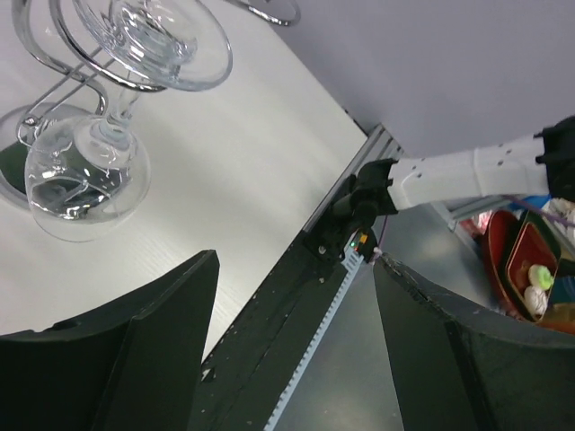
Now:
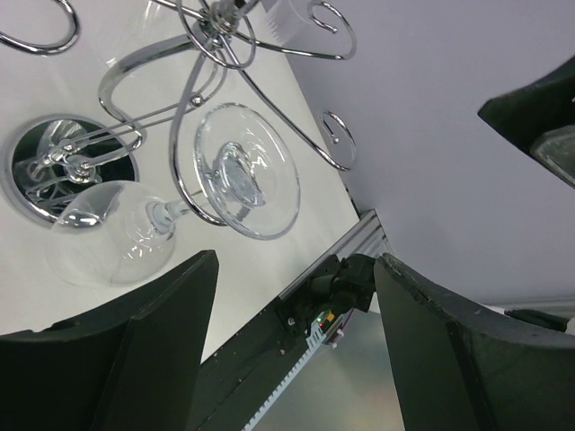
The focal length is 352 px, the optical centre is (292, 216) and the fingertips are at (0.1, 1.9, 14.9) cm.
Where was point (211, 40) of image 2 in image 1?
out of view
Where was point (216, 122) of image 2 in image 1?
out of view
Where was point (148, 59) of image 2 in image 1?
out of view
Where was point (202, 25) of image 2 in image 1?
out of view
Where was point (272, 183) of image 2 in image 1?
[188, 32]
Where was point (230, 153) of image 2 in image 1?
[131, 19]
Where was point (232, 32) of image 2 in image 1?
out of view
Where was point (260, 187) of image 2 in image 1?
[179, 38]
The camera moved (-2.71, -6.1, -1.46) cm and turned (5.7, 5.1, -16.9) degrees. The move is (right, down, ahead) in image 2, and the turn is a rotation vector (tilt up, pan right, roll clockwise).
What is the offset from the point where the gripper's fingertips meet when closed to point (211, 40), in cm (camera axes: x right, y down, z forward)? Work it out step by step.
Match in image 1: out of view, so can't triangulate
Depth ≈ 20.6 cm
Right of the camera = (x − centre x) × depth / focal length = (211 − 292) × 20.6 / 352 = -4.7 cm
Down from the camera = (y − centre y) × depth / focal length = (40 − 216) × 20.6 / 352 = -10.3 cm
From the fingertips = (right, down, depth) − fingertips = (-4.7, -10.3, 20.6) − (0.1, 1.9, 14.9) = (-4.8, -12.2, 5.7) cm
Between the fingers? no
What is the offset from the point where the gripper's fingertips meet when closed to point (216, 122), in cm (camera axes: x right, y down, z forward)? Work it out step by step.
Match in image 1: out of view, so can't triangulate
Depth ≈ 16.6 cm
Right of the camera = (x − centre x) × depth / focal length = (216 − 292) × 16.6 / 352 = -3.6 cm
Down from the camera = (y − centre y) × depth / focal length = (122 − 216) × 16.6 / 352 = -4.4 cm
From the fingertips = (right, down, depth) − fingertips = (-3.6, -4.4, 16.6) − (0.1, 1.9, 14.9) = (-3.7, -6.3, 1.7) cm
Between the fingers? no
